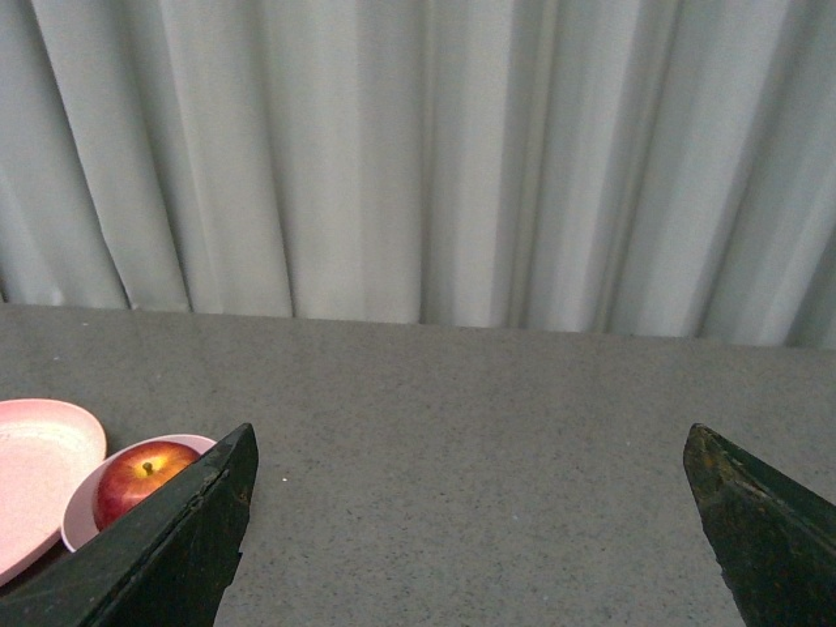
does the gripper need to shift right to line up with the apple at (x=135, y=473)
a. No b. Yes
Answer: a
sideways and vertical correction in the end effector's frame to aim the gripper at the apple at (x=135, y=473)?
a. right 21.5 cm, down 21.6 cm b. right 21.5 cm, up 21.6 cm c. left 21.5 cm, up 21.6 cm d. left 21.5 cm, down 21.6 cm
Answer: d
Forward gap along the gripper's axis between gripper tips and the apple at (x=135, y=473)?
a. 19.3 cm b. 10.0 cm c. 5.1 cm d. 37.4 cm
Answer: a
